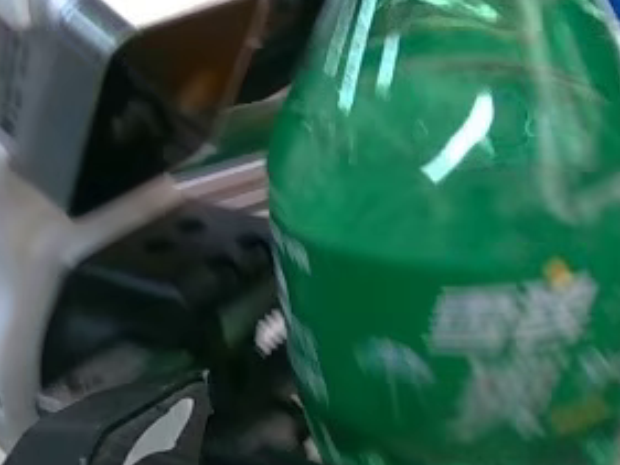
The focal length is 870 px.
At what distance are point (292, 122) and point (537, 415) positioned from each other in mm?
62

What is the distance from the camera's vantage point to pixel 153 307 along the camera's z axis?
162 millimetres

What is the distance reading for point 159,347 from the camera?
16.4 centimetres

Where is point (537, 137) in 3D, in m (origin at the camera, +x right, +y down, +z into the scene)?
(0.032, -0.013, 0.123)

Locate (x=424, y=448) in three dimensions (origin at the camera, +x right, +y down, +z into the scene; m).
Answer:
(0.018, 0.034, 0.135)

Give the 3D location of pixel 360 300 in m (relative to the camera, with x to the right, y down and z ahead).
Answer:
(0.008, 0.010, 0.131)

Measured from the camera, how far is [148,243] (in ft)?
0.582

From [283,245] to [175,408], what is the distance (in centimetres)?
5.8

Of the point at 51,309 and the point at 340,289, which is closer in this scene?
the point at 340,289

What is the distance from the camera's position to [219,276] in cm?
16.9

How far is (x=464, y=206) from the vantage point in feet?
0.405

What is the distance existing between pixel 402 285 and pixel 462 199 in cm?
1.5

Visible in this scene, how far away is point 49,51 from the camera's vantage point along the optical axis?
140mm

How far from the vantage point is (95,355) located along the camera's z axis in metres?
0.169

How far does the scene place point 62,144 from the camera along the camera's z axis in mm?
149

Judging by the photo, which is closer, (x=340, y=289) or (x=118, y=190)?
(x=340, y=289)

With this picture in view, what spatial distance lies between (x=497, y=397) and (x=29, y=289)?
0.092m

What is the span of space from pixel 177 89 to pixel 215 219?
4.1cm

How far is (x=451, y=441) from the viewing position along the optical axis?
133 mm
